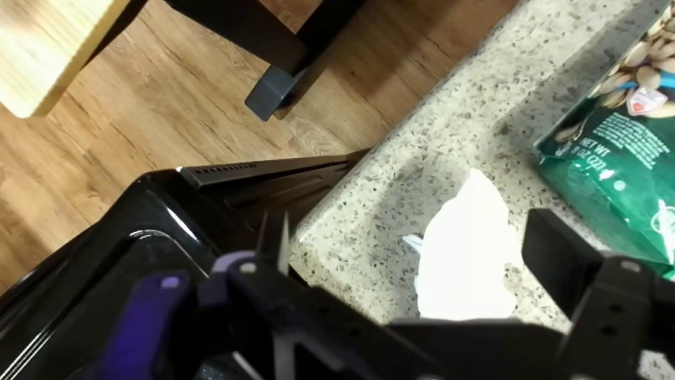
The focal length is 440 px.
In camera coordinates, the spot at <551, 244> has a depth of 0.14 m.
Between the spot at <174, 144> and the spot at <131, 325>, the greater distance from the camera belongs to the spot at <174, 144>.
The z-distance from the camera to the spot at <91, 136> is 1.29 m.
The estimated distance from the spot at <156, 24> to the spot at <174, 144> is 0.34 m.
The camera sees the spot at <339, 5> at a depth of 1.03 m.
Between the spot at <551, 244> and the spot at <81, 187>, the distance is 1.45 m.
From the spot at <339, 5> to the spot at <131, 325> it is 1.05 m.
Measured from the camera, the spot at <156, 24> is 1.21 m away.
